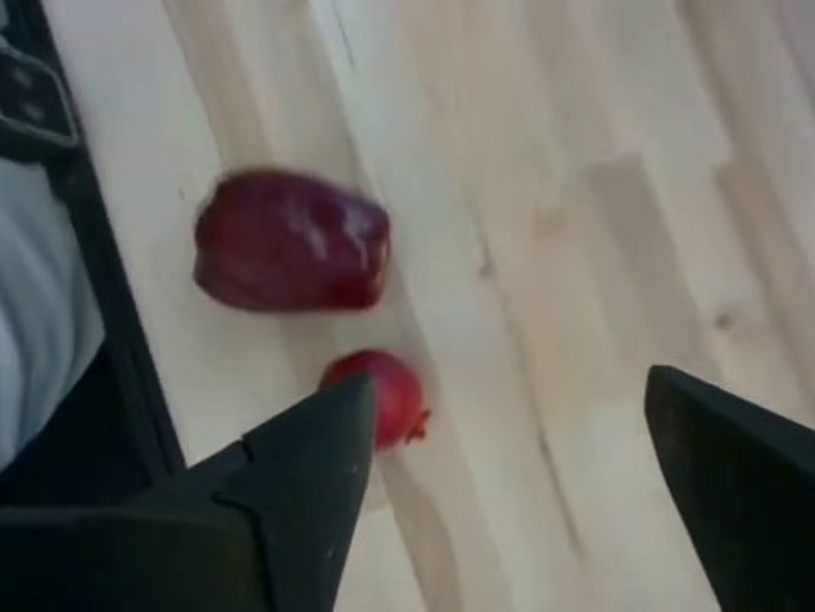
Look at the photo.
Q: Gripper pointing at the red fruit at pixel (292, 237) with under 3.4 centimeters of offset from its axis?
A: no
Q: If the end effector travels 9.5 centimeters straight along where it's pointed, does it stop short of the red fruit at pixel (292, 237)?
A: yes
